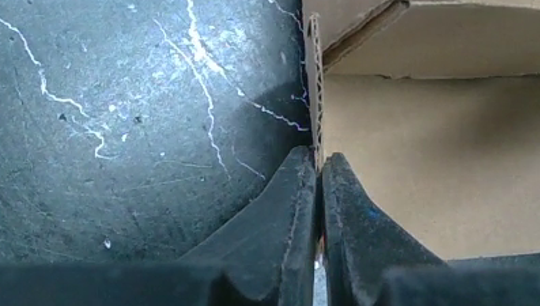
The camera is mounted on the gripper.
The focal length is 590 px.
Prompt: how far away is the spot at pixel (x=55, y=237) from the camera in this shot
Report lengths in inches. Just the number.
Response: 6.6

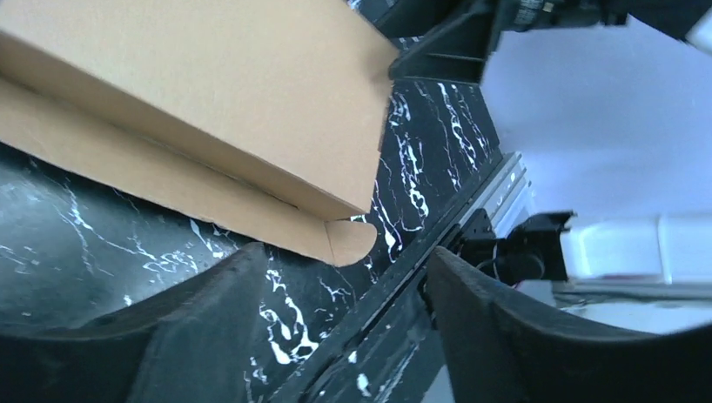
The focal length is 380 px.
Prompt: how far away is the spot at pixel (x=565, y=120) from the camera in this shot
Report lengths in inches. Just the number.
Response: 24.5

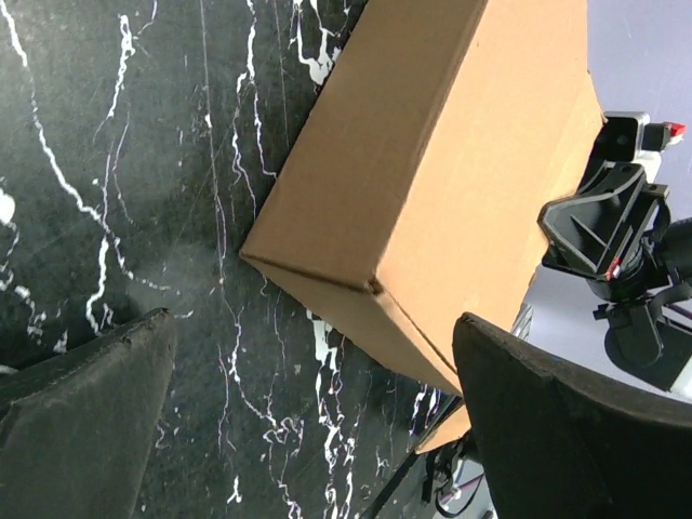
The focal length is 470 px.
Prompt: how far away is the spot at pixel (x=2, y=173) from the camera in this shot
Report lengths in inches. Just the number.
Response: 4.2

